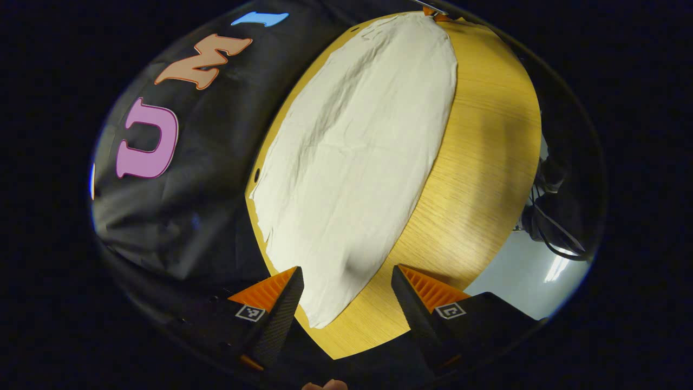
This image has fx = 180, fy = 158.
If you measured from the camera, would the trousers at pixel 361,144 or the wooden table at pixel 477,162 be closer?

That's the wooden table.

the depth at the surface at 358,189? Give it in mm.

Close to 180 millimetres.

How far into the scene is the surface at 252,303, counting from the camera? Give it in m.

Approximately 0.076 metres.

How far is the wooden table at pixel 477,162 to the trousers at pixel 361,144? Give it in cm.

Roughly 12.4 centimetres in a straight line.

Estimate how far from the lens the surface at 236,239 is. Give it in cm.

About 63.6 centimetres from the camera.

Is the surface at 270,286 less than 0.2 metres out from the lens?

yes

